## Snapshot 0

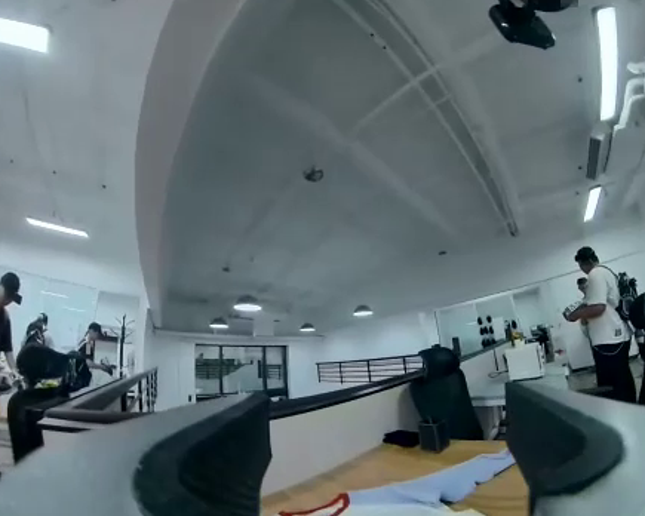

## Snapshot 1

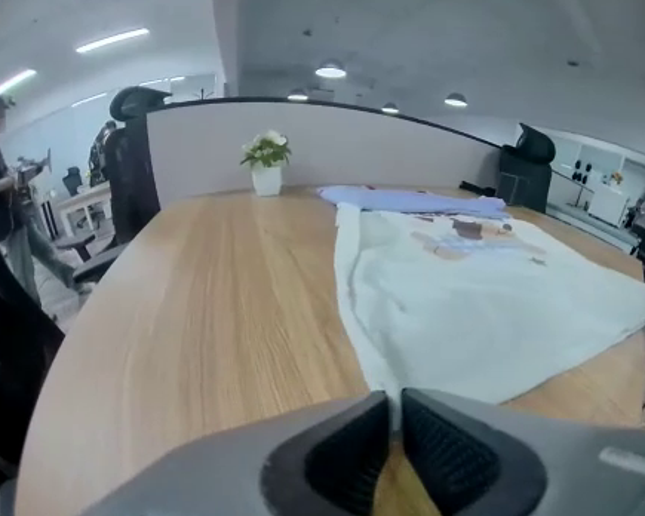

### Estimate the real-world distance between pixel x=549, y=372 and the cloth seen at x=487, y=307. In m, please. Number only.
0.08

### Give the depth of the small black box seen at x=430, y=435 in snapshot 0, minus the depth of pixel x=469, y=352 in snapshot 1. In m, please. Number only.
0.48

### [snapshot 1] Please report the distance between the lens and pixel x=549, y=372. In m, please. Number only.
0.10

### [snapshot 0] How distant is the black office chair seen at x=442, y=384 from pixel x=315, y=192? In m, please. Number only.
3.11

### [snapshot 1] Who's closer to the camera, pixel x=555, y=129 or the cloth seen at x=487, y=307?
cloth seen at x=487, y=307

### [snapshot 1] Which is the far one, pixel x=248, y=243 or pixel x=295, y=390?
pixel x=248, y=243

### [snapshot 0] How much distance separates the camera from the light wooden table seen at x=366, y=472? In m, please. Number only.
0.55

